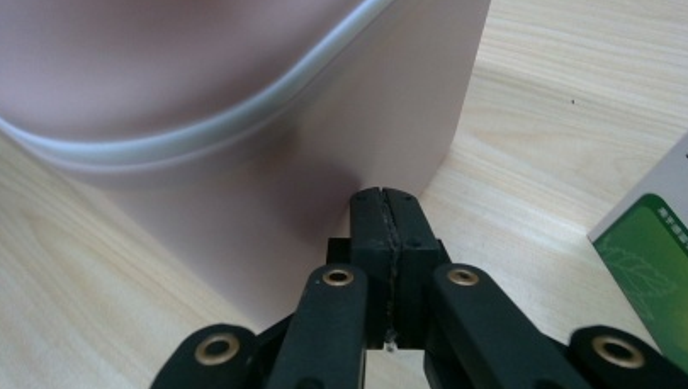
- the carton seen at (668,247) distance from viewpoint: 5.1 in
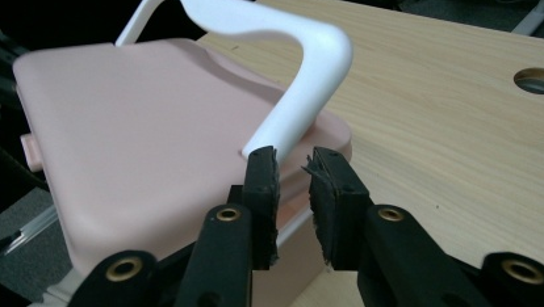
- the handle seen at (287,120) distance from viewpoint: 5.0 in
